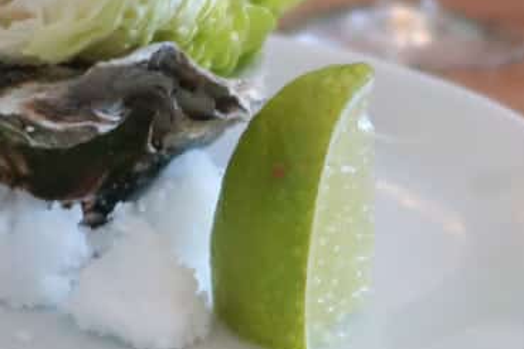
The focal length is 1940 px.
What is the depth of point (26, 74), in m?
0.389
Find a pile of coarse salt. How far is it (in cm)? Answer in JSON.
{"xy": [47, 250], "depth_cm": 36.5}
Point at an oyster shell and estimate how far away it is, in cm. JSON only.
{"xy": [70, 117], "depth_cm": 37.6}
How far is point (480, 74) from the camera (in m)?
0.540
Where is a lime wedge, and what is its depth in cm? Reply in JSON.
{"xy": [298, 213], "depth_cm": 35.3}
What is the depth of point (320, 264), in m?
0.349
